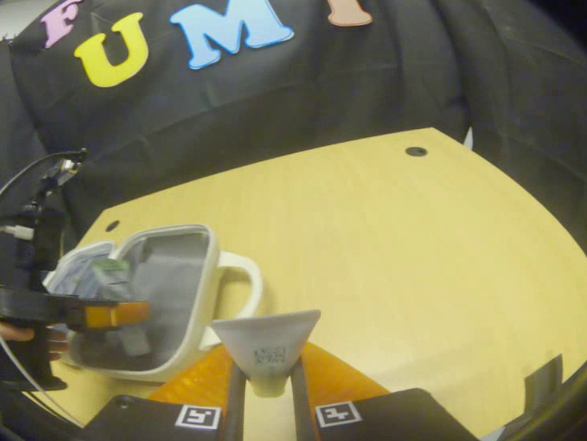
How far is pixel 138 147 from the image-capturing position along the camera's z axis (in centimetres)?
76.6

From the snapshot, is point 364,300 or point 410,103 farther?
point 410,103

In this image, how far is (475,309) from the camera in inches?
9.50

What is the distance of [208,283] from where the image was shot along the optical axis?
30.4 centimetres

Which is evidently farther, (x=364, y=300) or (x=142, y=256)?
(x=142, y=256)

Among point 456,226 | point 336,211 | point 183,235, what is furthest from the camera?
point 336,211

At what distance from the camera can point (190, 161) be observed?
0.814 m

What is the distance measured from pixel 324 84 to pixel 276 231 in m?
0.551

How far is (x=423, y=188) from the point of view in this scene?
1.508 ft

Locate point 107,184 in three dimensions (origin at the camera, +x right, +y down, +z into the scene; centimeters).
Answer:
(-74.7, -17.5, 82.8)

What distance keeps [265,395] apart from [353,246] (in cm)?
29.6

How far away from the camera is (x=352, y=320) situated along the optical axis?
283 millimetres

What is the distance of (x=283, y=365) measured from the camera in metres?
0.102

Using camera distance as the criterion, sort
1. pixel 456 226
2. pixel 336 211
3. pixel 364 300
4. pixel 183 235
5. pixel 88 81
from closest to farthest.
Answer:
pixel 364 300 < pixel 456 226 < pixel 183 235 < pixel 336 211 < pixel 88 81

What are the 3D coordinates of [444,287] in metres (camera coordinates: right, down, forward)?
(0.200, 0.097, 0.283)

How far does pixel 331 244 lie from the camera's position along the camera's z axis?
15.58 inches

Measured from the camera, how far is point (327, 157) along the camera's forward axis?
64.8 cm

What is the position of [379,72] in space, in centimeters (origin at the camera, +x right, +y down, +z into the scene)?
(28.1, -51.8, 63.9)

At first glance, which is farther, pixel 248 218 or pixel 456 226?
pixel 248 218

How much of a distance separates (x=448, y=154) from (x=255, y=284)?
57.8 cm

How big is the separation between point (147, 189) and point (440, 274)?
96.9 centimetres

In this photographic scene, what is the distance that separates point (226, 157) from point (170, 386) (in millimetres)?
820

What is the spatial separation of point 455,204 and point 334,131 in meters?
0.491
